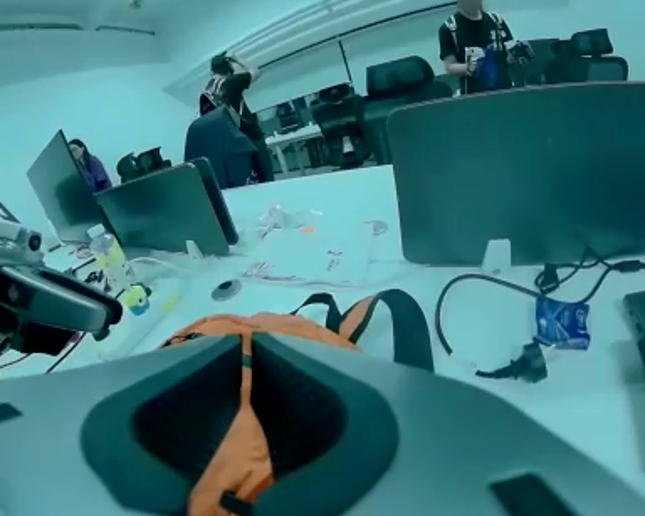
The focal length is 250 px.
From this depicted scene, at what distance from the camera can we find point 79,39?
1.386 metres

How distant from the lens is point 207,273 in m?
0.557

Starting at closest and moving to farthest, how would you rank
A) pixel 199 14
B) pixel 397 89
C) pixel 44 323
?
pixel 44 323
pixel 397 89
pixel 199 14

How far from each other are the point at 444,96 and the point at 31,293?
1561 millimetres

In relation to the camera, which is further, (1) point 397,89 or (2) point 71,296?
(1) point 397,89

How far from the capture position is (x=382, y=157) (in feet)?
4.114

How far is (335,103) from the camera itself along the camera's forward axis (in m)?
2.159

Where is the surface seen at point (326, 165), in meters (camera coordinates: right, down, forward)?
(0.099, -1.292, 3.495)

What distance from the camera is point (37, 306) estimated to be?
12.4 centimetres

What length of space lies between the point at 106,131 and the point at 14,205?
1.357m

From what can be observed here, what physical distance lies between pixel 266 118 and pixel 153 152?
82.93 inches

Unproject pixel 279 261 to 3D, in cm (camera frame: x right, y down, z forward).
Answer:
(-8.8, 0.8, 52.9)

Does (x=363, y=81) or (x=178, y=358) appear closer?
(x=178, y=358)

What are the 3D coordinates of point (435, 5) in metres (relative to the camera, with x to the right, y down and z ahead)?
(1.543, -2.699, 2.078)

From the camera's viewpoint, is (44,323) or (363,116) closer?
(44,323)

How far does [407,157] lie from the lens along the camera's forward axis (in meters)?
0.334

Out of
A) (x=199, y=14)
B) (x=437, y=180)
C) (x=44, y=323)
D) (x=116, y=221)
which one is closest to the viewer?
(x=44, y=323)

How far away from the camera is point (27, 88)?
3.442 feet

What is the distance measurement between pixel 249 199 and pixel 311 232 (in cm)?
47.9

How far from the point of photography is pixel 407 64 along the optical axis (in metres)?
1.082

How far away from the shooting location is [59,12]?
1.000 meters

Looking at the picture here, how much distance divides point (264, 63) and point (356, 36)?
1.297 meters

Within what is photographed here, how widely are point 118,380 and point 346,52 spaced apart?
144.17 inches
